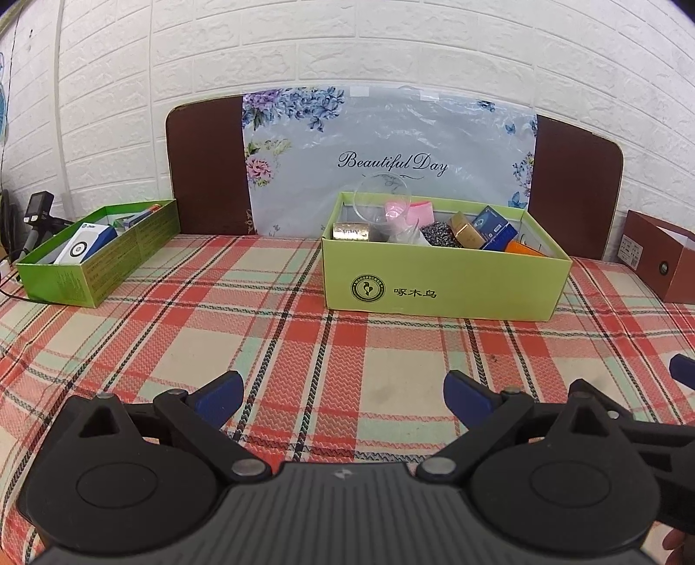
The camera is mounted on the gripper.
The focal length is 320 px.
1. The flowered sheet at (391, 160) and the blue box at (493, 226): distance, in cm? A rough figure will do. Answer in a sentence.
The flowered sheet at (391, 160) and the blue box at (493, 226) are 20 cm apart.
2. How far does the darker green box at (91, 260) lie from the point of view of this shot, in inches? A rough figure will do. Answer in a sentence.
The distance between the lens and the darker green box at (91, 260) is 13 in.
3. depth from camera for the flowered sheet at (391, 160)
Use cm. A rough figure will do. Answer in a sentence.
The flowered sheet at (391, 160) is at a depth of 47 cm.
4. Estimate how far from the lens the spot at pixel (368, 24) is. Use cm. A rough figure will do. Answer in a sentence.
The z-distance from the camera to the spot at pixel (368, 24) is 38 cm.
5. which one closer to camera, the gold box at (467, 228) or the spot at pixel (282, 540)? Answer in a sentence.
Out of the gold box at (467, 228) and the spot at pixel (282, 540), closest to the camera is the spot at pixel (282, 540).
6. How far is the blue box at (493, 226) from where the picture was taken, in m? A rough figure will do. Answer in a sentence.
The distance from the camera to the blue box at (493, 226) is 0.35 m.
